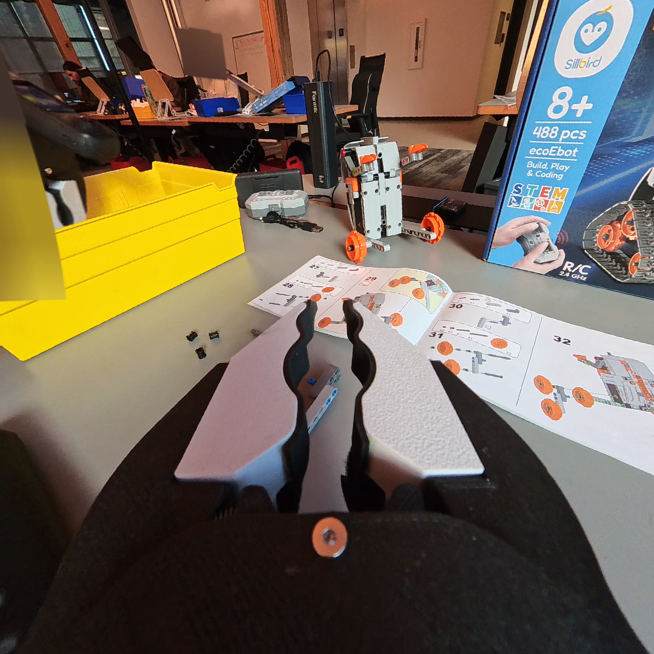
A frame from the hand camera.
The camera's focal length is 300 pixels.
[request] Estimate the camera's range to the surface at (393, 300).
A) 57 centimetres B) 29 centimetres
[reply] B
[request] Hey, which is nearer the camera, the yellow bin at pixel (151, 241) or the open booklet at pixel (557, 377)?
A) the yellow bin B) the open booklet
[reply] B
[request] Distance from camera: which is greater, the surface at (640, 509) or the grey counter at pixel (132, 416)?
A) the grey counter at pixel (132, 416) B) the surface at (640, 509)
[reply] A
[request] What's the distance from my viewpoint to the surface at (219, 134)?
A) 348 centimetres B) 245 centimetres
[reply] B
